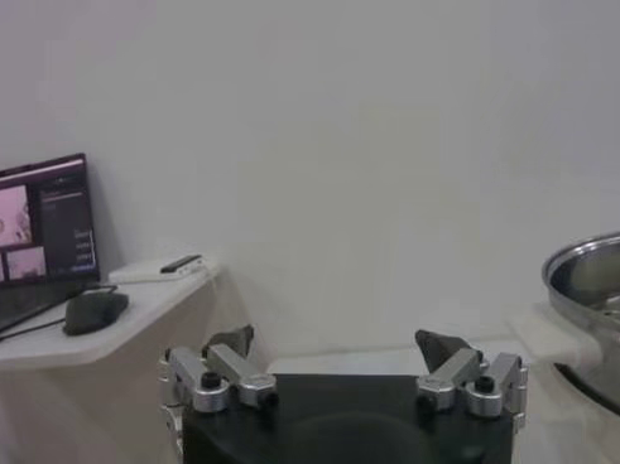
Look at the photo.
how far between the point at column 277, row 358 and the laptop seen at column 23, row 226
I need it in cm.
59.9cm.

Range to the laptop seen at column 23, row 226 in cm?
87.6cm.

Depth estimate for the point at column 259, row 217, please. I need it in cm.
76.8cm.

